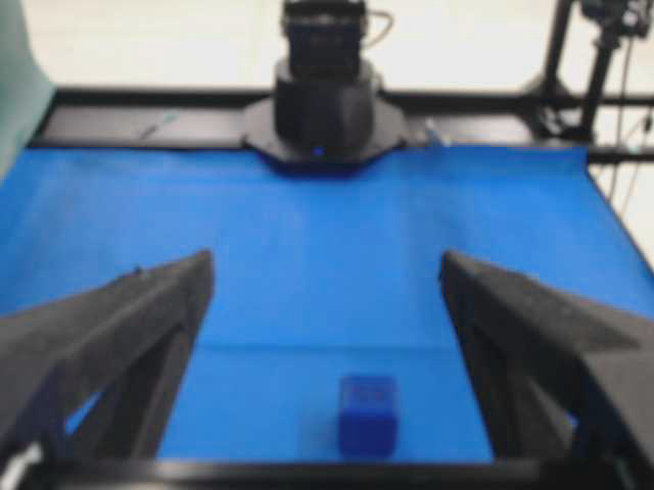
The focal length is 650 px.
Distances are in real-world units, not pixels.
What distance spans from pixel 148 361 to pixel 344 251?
1.641 feet

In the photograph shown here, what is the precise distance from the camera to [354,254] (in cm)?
63.1

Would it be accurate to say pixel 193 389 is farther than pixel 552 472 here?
Yes

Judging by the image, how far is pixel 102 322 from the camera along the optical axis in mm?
107

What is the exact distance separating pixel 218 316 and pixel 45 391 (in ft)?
1.550

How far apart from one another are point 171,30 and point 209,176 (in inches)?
97.89

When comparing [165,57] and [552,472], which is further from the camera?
[165,57]

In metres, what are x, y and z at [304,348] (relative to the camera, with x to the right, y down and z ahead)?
(-0.010, 0.088, 0.530)

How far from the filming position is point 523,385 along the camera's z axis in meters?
0.132

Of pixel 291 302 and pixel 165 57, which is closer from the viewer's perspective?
pixel 291 302

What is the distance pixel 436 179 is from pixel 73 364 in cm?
68.2

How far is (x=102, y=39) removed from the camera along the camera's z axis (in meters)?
2.889

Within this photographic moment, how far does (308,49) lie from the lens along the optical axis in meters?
0.735

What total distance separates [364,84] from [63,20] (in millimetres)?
2817

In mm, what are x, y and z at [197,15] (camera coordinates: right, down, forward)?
(-574, -1097, 3160)

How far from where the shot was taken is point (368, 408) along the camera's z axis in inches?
16.85

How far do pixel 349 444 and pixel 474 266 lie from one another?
328 mm

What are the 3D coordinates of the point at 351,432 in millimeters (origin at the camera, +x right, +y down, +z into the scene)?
(23, 128, 434)

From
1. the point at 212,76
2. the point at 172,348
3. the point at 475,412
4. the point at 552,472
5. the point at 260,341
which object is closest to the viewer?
the point at 552,472

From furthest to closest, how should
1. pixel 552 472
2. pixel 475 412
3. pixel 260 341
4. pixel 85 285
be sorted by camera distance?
pixel 85 285, pixel 260 341, pixel 475 412, pixel 552 472

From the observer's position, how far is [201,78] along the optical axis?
253.7cm

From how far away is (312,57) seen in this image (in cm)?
73.9

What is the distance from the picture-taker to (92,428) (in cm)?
12.8
